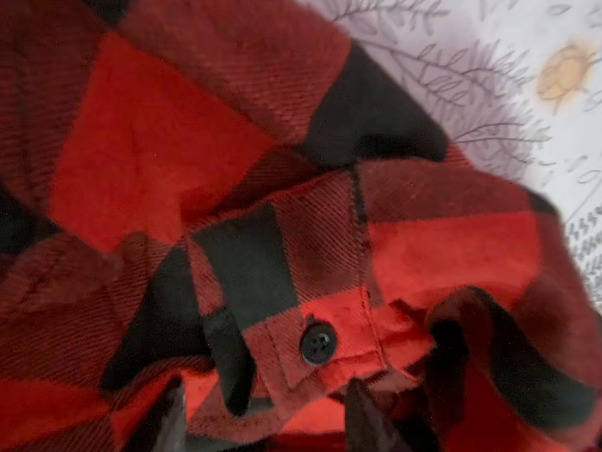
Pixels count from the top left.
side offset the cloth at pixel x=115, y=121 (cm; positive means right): -3.0
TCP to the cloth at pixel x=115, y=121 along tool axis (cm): 0.7
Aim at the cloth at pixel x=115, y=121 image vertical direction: up
